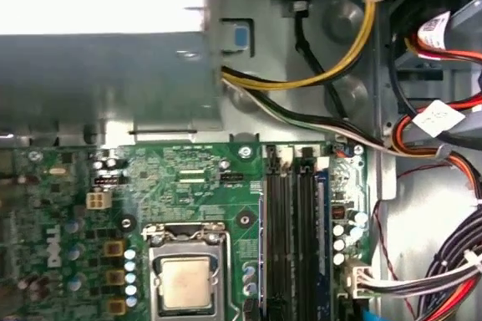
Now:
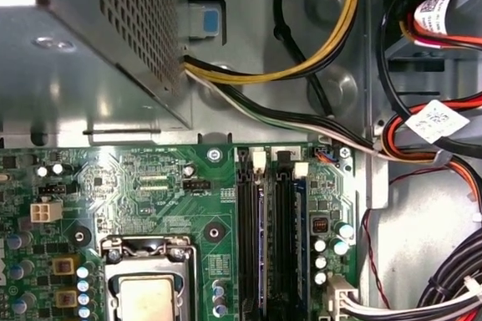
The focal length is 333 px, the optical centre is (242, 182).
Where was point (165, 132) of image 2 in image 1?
[201, 132]
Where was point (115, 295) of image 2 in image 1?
[158, 275]
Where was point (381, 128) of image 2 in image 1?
[389, 128]
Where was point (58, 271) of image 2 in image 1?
[108, 253]
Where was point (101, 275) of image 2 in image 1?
[144, 257]
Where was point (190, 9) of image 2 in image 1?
[223, 27]
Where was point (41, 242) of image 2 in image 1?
[92, 228]
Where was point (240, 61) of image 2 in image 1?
[265, 71]
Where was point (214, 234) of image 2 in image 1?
[245, 221]
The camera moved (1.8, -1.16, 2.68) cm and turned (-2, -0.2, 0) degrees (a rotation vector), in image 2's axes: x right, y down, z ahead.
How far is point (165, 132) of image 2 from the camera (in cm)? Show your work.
Match in image 1: (201, 132)
Lens distortion: small
Without the rotation = (201, 132) rotated by (2, 0.2, 0) degrees = (202, 120)
Shift in x = 202 − 165 = 37 px
Pixels from centre = 202 − 242 = -40 px
Depth = (focal length × move right − pixels from centre × move ahead) / shift = (333 × 1.8 − (-40) × 2.68) / 37 = (599.4 − (-107.2)) / 37 = 706.6 / 37 = 19.1 cm
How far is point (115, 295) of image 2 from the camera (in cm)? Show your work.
Match in image 1: (158, 275)
Lens distortion: small
Without the rotation = (158, 275) rotated by (2, 0.2, 0) degrees = (160, 263)
Shift in x = 160 − 115 = 45 px
Pixels from centre = 160 − 242 = -82 px
Depth = (focal length × move right − pixels from centre × move ahead) / shift = (333 × 1.8 − (-82) × 2.68) / 45 = (599.4 − (-219.76)) / 45 = 819.16 / 45 = 18.2 cm
